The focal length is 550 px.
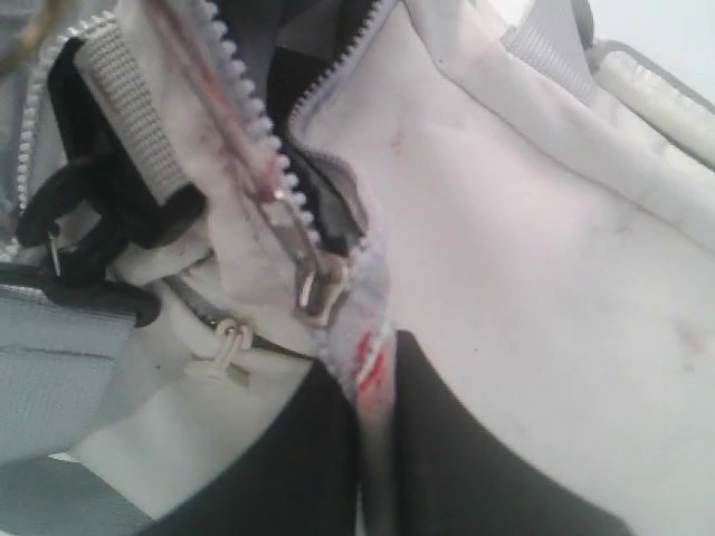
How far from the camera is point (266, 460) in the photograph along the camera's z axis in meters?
0.075

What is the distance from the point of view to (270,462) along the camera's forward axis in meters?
0.074

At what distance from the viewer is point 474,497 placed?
63 millimetres

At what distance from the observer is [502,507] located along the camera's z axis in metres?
0.060

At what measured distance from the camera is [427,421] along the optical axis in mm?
83

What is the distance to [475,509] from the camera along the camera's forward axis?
6.0 cm

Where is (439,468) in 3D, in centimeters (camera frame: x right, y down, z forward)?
(1.1, 2.9, 7.0)

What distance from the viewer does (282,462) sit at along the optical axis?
0.074 m

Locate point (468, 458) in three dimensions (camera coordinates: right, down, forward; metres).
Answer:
(0.015, 0.028, 0.072)

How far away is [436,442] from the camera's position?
7.7 centimetres

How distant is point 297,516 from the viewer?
6.2cm
